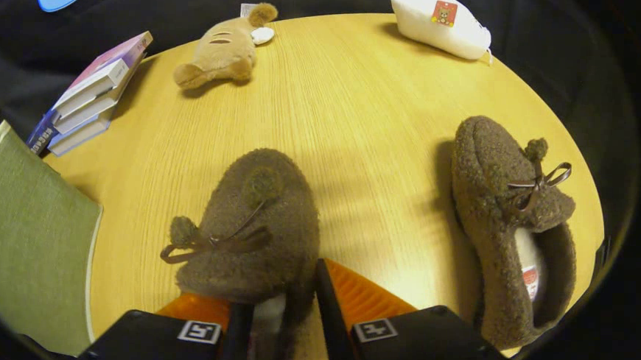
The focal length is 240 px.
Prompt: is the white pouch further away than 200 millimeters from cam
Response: Yes

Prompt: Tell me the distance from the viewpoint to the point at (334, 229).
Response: About 188 millimeters

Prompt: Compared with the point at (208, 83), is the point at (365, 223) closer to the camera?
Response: Yes

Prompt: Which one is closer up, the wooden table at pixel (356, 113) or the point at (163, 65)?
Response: The wooden table at pixel (356, 113)

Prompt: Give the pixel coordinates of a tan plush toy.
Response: (219, 54)

